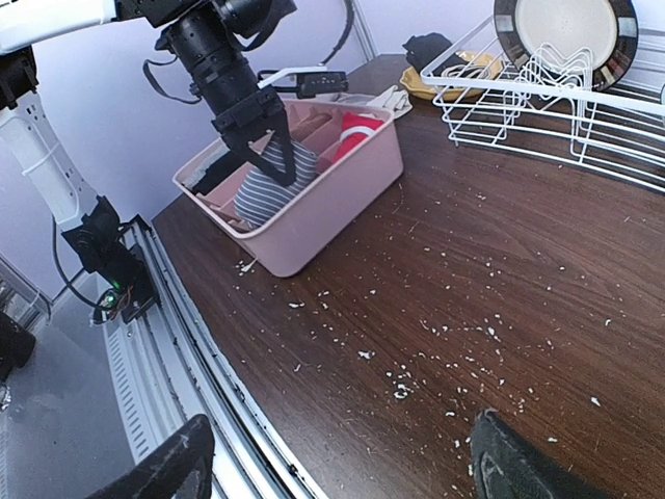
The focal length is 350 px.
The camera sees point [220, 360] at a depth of 13.7 inches.
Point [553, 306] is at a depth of 10.1 inches.
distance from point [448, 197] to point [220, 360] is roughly 12.2 inches
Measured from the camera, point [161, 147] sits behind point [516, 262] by 14.1 inches.
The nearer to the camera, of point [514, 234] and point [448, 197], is point [514, 234].
